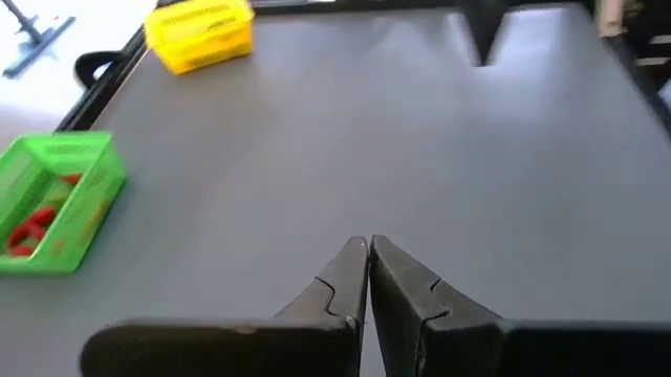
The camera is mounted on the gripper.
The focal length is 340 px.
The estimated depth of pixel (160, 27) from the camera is 54.1 cm.
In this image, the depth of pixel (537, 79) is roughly 45.1 cm.
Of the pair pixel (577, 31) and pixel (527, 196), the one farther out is pixel (577, 31).
